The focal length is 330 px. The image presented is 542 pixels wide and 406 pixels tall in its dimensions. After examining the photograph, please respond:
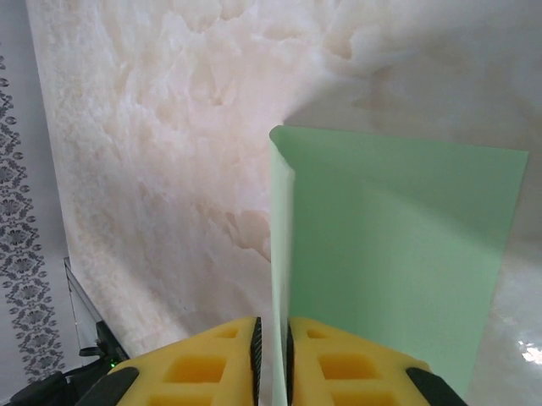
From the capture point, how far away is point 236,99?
18.0 centimetres

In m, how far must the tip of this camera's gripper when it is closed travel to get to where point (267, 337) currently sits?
0.120

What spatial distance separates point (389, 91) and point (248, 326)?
93 mm

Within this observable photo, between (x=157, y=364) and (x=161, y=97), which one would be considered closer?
(x=157, y=364)

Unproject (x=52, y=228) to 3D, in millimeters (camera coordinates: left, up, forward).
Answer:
(419, -42, 631)

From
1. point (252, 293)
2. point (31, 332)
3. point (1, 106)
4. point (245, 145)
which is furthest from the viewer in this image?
point (31, 332)

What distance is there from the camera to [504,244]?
101 millimetres

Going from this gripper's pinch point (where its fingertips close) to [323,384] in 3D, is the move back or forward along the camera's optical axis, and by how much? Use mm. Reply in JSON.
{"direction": "back", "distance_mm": 34}

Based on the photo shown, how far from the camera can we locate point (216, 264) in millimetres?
230

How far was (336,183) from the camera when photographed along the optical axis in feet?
0.462

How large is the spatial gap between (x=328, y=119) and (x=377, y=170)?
0.031m

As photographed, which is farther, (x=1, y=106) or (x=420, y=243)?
(x=1, y=106)

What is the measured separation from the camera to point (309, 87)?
0.143 m

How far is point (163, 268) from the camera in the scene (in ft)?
0.985

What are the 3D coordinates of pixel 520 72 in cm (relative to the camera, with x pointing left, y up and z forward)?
(-6.9, 3.7, 9.1)

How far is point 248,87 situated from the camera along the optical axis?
0.172m

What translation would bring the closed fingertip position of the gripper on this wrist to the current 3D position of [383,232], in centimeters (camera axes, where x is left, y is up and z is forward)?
(-4.3, 2.5, 3.6)

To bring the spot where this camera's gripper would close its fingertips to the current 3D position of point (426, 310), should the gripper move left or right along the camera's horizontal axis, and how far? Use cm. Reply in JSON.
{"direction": "right", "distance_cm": 5.7}

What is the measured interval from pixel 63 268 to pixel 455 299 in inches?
29.28

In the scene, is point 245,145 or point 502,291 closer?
point 502,291

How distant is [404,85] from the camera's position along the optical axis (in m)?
0.114

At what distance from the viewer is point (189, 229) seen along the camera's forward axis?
25.0 cm

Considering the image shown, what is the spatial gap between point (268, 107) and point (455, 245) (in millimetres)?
103

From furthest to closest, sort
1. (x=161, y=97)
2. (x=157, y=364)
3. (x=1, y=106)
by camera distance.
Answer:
(x=1, y=106) > (x=161, y=97) > (x=157, y=364)

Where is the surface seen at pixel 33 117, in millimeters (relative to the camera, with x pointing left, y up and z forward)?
(403, 150, 558)

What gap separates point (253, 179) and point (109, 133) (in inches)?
8.82

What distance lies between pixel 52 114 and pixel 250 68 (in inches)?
18.34
